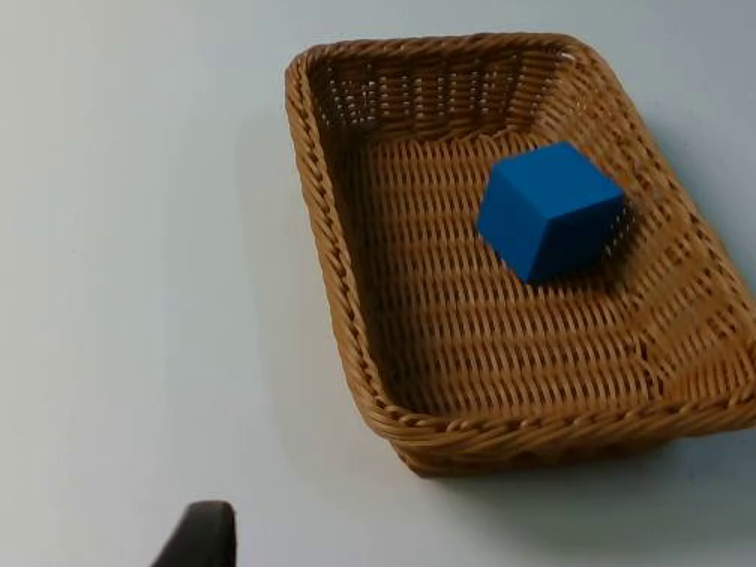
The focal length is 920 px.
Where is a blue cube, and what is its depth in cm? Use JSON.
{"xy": [549, 210], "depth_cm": 48.5}
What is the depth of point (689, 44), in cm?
70.5
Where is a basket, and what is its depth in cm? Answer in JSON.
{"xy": [321, 227], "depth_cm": 47.5}
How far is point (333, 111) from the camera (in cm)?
58.9
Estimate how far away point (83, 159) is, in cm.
59.7
